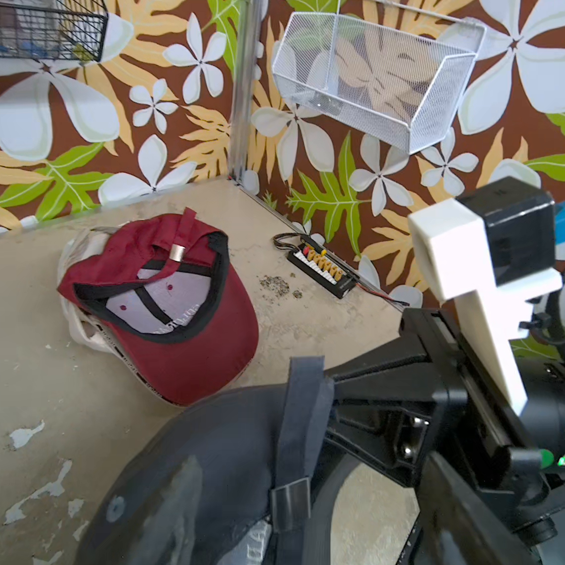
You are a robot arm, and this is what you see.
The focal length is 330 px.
Tell me whether the hand should shift up or down, as the wrist camera sees it, to point at the buckle at pixel (x=289, y=501).
Answer: Down
does the gripper's pointing line pass within 4 centimeters of the strap at pixel (x=298, y=407)
Answer: Yes
The strap at pixel (x=298, y=407): how far in front of the fingers, along the direction the hand points?
Answer: About 5.1 centimeters
Align with the buckle at pixel (x=289, y=501): left or right?
Answer: Left
How far must you still advance to be level with the buckle at pixel (x=289, y=501)?
Answer: About 2.9 centimeters
